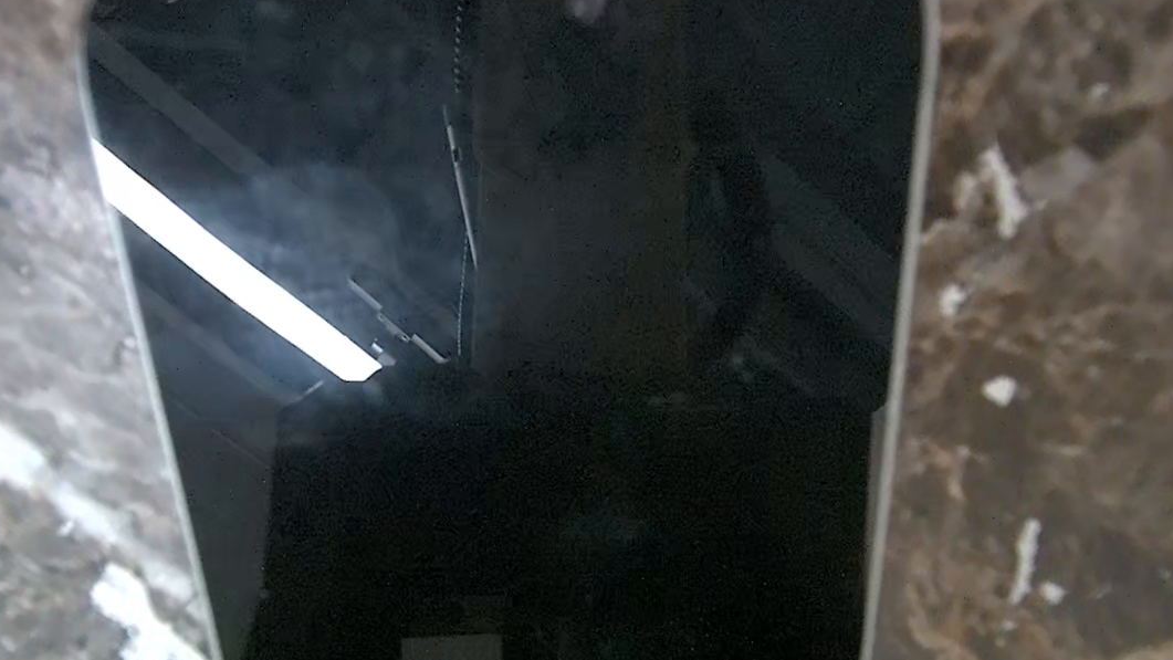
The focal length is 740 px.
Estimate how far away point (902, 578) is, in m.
0.09
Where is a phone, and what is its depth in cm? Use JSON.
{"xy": [509, 147], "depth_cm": 7.2}
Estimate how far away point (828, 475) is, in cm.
8.2
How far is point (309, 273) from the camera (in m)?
0.07
